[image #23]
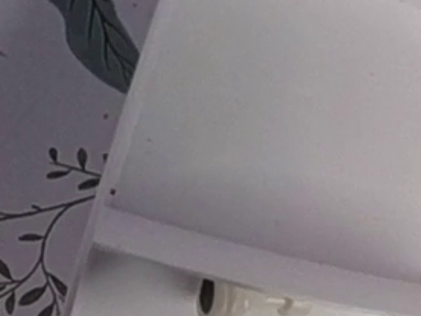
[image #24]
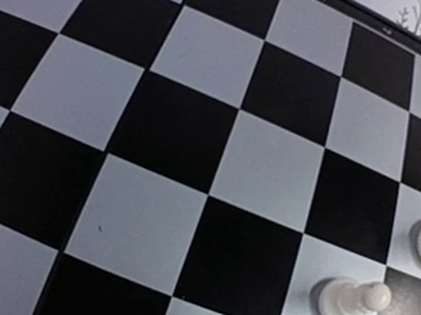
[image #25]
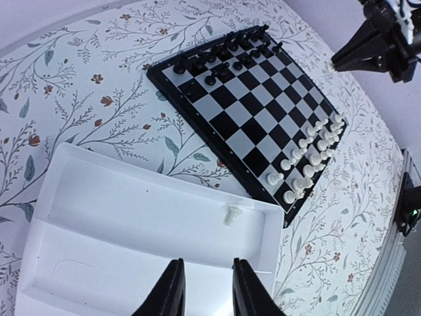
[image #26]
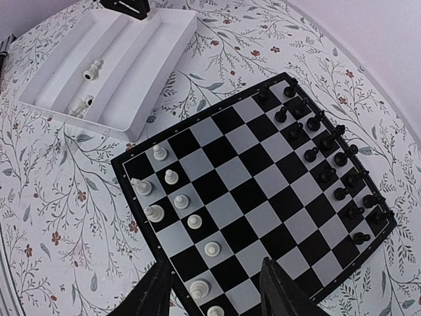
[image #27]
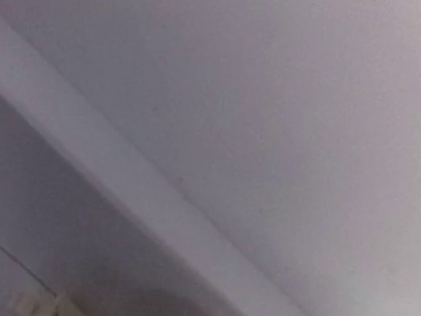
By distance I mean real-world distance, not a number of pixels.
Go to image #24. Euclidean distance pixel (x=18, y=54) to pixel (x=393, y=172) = 13.3 centimetres
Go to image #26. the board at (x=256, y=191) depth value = 24.9 centimetres
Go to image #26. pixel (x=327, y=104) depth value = 31.3 centimetres
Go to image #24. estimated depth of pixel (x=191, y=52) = 15.1 centimetres
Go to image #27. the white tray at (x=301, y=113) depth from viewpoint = 8.3 centimetres
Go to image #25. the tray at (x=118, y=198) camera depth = 22.9 centimetres
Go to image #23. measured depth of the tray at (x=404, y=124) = 13.7 centimetres
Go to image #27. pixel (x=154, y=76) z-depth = 8.0 centimetres
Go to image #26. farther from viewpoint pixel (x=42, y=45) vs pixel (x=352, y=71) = Pixel (x=42, y=45)
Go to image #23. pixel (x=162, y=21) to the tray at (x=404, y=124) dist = 7.2 centimetres
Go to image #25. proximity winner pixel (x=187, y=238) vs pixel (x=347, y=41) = Pixel (x=187, y=238)
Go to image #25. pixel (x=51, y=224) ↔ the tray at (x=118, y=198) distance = 8.4 centimetres
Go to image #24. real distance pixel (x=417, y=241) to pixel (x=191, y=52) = 10.1 centimetres
